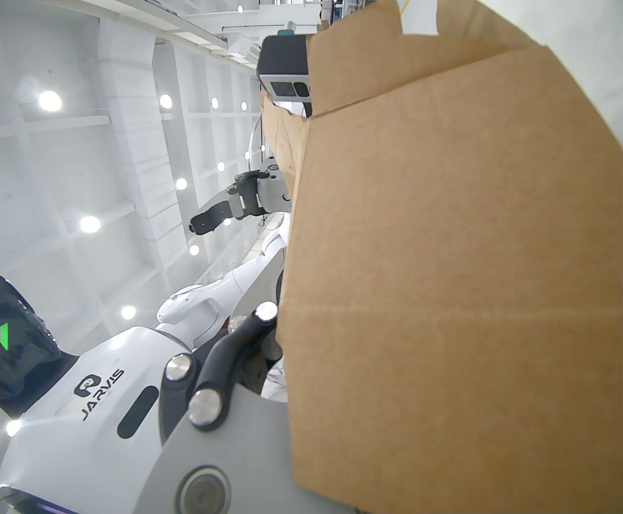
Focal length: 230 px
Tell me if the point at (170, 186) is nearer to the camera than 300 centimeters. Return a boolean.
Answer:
false
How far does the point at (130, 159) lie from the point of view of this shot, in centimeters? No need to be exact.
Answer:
I'd say 394 centimeters.
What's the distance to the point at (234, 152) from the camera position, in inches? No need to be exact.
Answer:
Depth: 249 inches.
